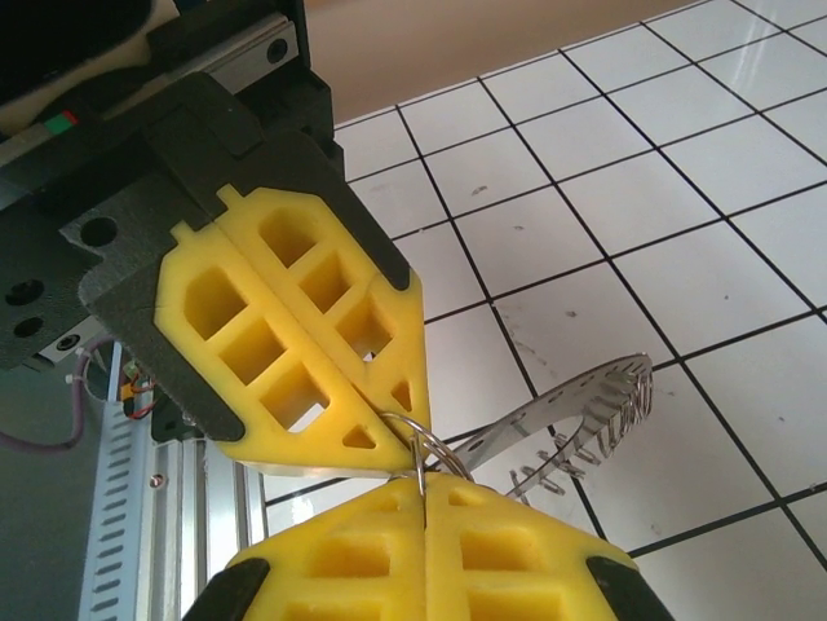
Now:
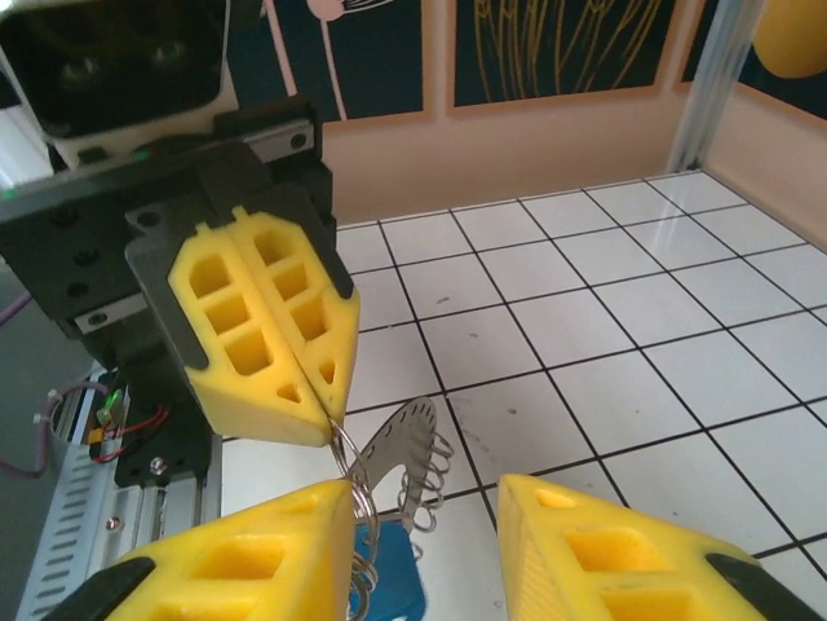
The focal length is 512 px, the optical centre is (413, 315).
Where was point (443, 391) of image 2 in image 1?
[489, 299]
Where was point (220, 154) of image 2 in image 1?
moved
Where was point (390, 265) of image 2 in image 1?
[415, 157]
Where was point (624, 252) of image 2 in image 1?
[700, 96]
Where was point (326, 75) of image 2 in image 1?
out of view
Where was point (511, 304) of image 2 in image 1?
[561, 184]
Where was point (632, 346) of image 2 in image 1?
[716, 215]
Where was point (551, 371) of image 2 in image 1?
[615, 260]
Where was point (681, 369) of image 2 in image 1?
[782, 237]
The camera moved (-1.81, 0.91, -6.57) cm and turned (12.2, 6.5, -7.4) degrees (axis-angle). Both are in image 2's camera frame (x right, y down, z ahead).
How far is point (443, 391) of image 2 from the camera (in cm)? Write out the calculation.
Match in image 1: (489, 299)
Lens distortion: small
With the camera's turn undone = (489, 299) rotated by (-12.2, -6.5, 7.4) degrees = (425, 415)
Shift in y = 415 - 391 = 24 px
Pixels from centre = 415 - 315 = 100 px
Depth = (focal length * move down - pixels from centre * move ahead) / shift = (512 * 0.91 - 100 * (-6.57)) / 24 = (465.92 - (-657)) / 24 = 1122.92 / 24 = 46.8 cm
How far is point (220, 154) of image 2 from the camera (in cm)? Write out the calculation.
Match in image 1: it moved, so can't triangulate
Depth: about 14.8 cm
